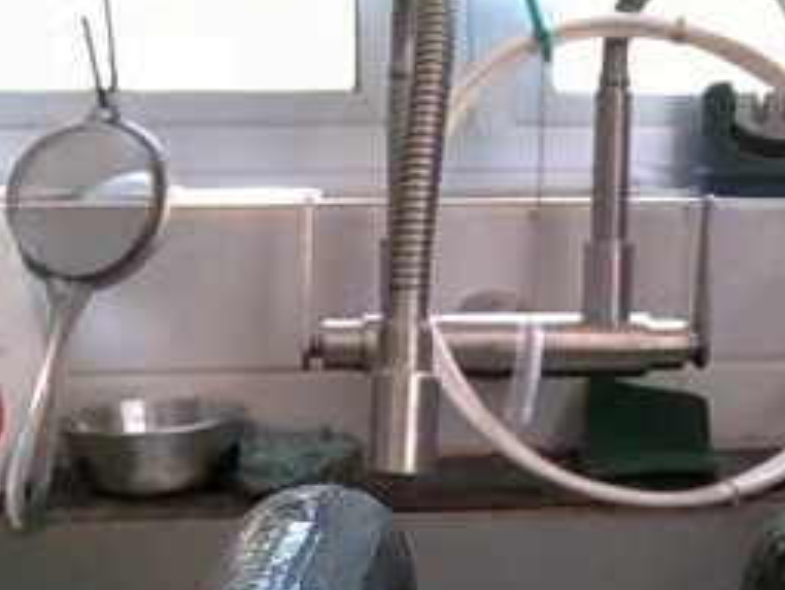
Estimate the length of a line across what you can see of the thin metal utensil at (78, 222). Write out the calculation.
Actual size: about 6.9 cm
Edges: (8, 200), (153, 246)
Apparent size = sqrt((153 - 8)^2 + (246 - 200)^2) = 152 px
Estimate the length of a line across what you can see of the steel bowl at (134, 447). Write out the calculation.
Actual size: about 7.2 cm
Edges: (69, 447), (236, 447)
Apparent size = 236 - 69 = 167 px
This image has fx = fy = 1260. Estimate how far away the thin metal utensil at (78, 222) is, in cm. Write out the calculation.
Distance = focal length * actual size / apparent size = 1260 * 6.9 / 152 = 57.2 cm
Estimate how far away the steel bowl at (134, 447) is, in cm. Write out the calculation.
Distance = focal length * actual size / apparent size = 1260 * 7.2 / 167 = 54.3 cm
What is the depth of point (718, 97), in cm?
65.6
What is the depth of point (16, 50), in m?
0.649
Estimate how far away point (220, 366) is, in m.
0.607
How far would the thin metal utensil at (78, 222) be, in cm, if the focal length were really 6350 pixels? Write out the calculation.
Distance = focal length * actual size / apparent size = 6350 * 6.9 / 152 = 288.3 cm
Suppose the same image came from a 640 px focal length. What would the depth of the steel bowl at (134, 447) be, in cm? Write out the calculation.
Distance = focal length * actual size / apparent size = 640 * 7.2 / 167 = 27.6 cm
